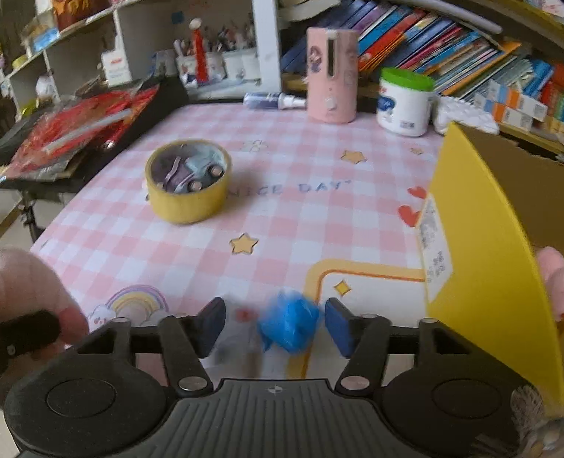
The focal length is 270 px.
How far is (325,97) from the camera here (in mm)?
409

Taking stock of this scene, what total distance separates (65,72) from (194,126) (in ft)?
2.48

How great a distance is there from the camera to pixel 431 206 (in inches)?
8.59

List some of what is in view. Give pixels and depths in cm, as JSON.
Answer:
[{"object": "pink dispenser", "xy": [331, 74], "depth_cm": 37.6}, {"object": "yellow cardboard box", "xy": [483, 258], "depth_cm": 12.9}, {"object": "yellow tape roll", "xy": [189, 181], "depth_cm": 26.0}, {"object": "spray bottle", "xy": [274, 100], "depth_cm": 47.4}]

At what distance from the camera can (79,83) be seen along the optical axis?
728 millimetres

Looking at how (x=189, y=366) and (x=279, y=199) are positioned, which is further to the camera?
(x=279, y=199)

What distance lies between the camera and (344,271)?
0.23 metres

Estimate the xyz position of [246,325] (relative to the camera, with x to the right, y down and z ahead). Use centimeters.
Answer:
(-2.7, 7.2, 19.7)

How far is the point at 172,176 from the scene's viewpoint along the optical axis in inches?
10.18

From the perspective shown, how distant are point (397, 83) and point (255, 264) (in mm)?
346

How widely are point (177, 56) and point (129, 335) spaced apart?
83.3 centimetres

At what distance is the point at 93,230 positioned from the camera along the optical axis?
278mm

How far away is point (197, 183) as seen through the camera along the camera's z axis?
261mm

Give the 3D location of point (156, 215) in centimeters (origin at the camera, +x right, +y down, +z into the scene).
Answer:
(-14.1, -1.6, 29.0)

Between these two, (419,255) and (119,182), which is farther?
(119,182)

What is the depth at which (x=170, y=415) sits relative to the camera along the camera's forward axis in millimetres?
43

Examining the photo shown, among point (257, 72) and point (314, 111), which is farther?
point (257, 72)

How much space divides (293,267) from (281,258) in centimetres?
1.3
